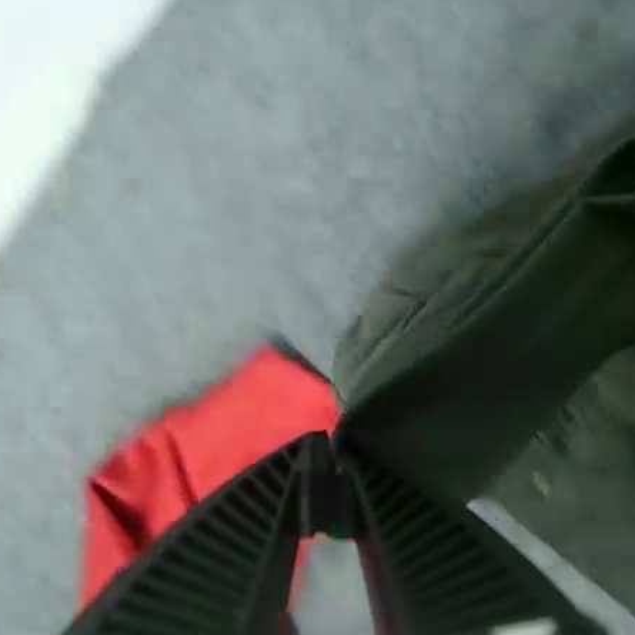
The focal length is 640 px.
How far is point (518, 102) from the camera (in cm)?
26.6
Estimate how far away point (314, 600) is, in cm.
31.0
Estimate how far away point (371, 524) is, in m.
0.104
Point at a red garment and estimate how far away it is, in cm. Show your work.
Pixel: (157, 490)
Edges: (82, 538), (316, 372)
Span in the image = √((316 - 82)² + (538 - 372)²) = 287 px
True span ≈ 14.5 cm
Distance from the camera = focal length · true span / span in the image = 640 · 14.5 / 287 = 32.3 cm
